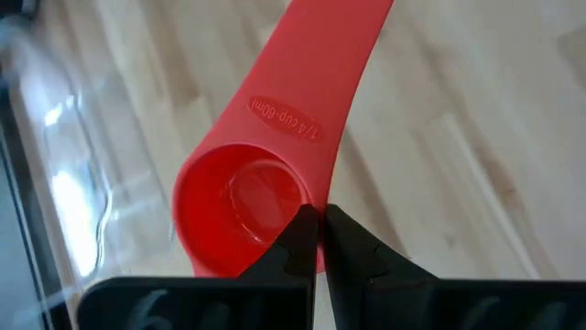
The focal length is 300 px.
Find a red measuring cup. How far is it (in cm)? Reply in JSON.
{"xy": [255, 172], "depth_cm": 12.4}
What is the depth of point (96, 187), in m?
0.369
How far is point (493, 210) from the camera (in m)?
0.253
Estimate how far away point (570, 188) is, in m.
0.239
